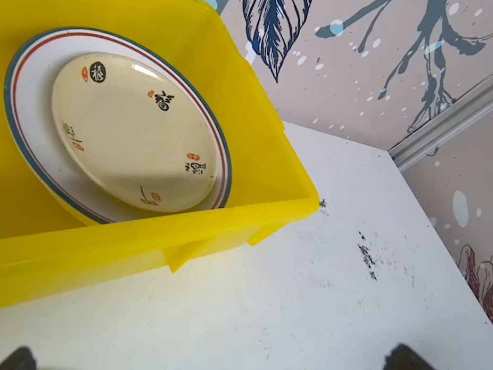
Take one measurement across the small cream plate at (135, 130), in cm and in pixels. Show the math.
True span: about 15.1 cm
Opposite edges: (53, 83), (214, 181)
Span in pixels = sqrt((214 - 53)^2 + (181 - 83)^2) = 188 px
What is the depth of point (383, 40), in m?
0.529
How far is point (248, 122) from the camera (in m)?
0.353
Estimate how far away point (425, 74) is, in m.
0.621
